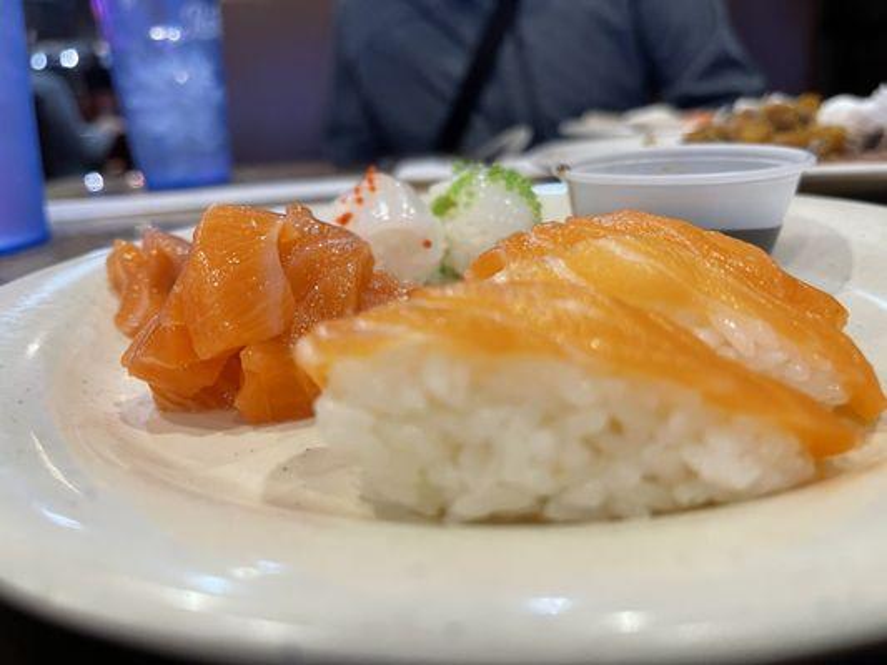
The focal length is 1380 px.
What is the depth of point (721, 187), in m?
0.304
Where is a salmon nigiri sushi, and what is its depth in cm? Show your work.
Position in the image: (551, 406)
Edge pixels: (302, 366), (856, 441)
Size in the image = √((856 - 302)² + (441 - 366)²) = 559 px
Actual size ≈ 7.9 cm
Depth = focal length · actual size / size in the image = 1380 · 7.9 / 559 = 19.5 cm
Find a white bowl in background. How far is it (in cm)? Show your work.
Position in the image: (694, 185)
Edge pixels: (558, 172), (794, 188)
Size in the image = √((794 - 558)² + (188 - 172)²) = 237 px
Actual size ≈ 5.3 cm
Depth = focal length · actual size / size in the image = 1380 · 5.3 / 237 = 30.9 cm
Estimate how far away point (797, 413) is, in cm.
19.6
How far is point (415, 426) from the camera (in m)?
0.197
